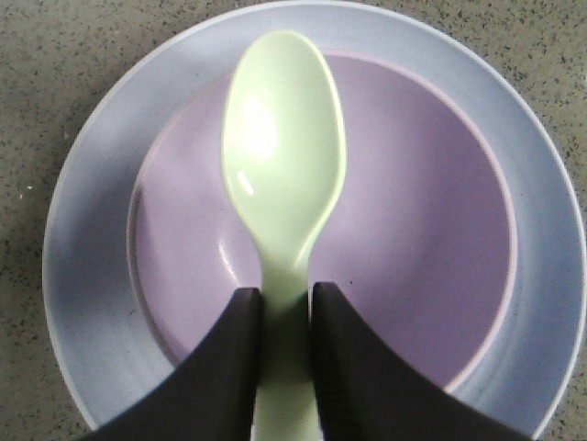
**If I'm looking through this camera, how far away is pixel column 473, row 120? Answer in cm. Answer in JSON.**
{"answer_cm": 21.1}

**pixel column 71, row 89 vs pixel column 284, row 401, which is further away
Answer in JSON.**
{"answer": "pixel column 71, row 89"}

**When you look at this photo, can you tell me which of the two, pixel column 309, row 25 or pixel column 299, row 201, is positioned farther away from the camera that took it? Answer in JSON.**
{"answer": "pixel column 309, row 25"}

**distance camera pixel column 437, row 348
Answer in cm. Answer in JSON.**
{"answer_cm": 16.3}

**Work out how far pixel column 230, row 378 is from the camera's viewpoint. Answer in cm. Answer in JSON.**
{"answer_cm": 7.5}

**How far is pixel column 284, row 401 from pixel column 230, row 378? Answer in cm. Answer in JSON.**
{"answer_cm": 3.5}

